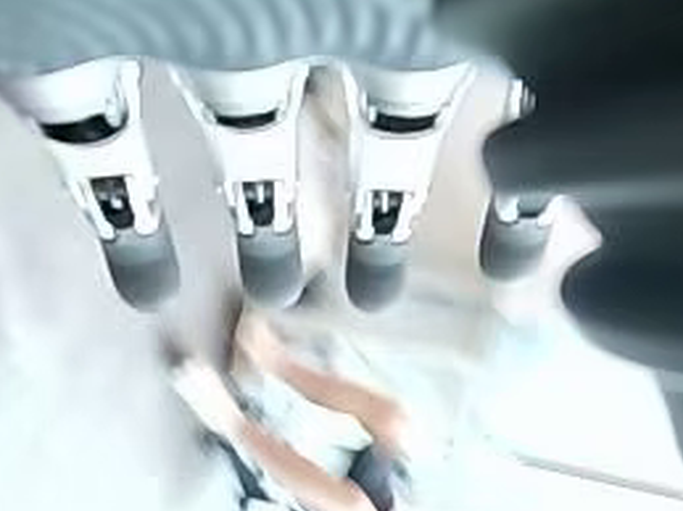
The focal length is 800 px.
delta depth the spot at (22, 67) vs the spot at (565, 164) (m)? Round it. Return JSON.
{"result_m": 0.03}
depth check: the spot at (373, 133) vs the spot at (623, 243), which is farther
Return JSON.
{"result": "spot at (373, 133)"}
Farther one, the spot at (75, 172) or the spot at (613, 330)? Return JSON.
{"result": "spot at (75, 172)"}
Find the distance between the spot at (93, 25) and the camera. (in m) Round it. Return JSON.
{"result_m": 0.10}
